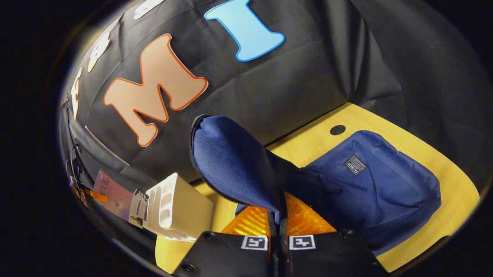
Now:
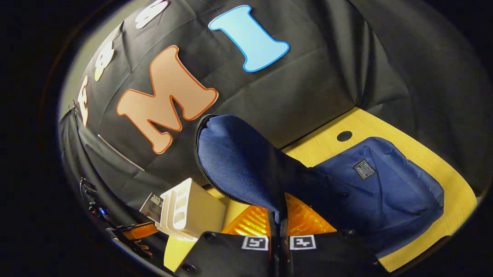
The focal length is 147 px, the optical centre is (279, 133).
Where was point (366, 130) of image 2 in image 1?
[360, 124]
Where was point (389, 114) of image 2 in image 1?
[381, 110]
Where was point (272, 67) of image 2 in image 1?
[265, 58]
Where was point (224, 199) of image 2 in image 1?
[213, 196]
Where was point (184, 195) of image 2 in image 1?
[169, 191]
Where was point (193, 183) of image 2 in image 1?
[179, 178]
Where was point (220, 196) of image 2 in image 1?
[208, 193]
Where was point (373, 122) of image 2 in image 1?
[366, 117]
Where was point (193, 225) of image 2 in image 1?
[180, 223]
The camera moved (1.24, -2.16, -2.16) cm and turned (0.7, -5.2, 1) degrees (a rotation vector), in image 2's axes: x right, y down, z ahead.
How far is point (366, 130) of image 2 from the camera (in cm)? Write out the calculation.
Same point in image 1: (360, 124)
Lens distortion: too large to triangulate
Depth: about 42.0 cm
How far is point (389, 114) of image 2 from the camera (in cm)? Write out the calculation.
Same point in image 1: (381, 110)
Lens distortion: too large to triangulate
Depth: about 46.6 cm
